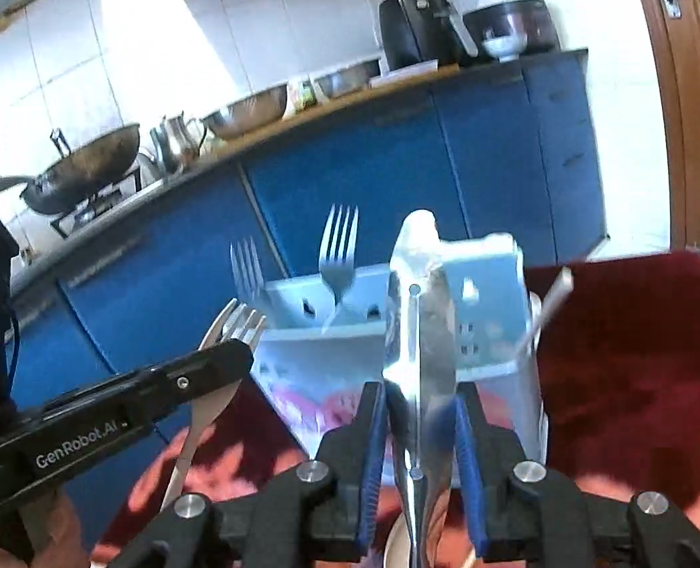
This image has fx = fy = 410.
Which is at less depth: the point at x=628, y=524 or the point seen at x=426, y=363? the point at x=628, y=524
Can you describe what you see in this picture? Black gripper fingers hold a shiny metal utensil in front of a light blue cutlery basket on a red cloth, with forks nearby and blue kitchen cabinets topped with cookware behind.
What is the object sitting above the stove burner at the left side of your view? A wok-like pan
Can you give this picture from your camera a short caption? Sorting cutlery in a kitchen
